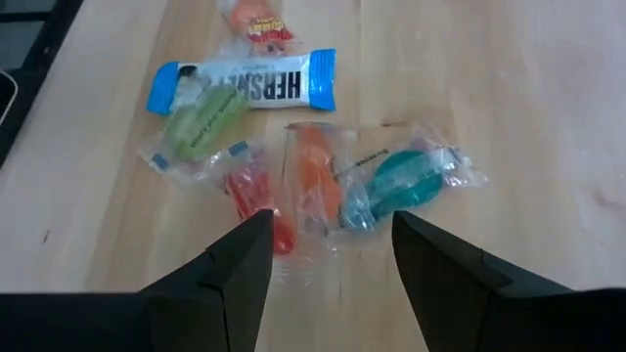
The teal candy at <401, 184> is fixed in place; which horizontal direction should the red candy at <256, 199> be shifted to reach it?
right
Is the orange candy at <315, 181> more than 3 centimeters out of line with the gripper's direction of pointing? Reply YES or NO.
NO
